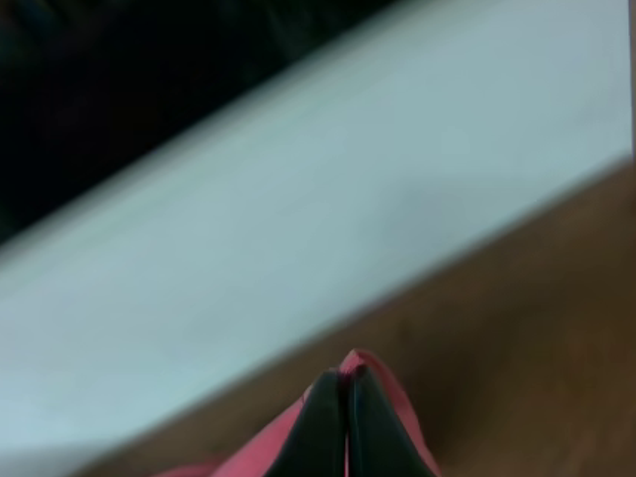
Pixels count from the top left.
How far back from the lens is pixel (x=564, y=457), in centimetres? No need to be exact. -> 52 centimetres from the camera.
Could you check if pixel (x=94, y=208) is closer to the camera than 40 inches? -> yes
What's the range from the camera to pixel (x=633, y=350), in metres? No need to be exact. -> Its depth is about 0.55 metres.
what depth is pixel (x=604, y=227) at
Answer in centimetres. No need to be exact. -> Roughly 67 centimetres.
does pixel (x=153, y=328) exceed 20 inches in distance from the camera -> yes
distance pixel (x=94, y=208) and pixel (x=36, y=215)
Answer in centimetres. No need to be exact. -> They're about 9 centimetres apart.
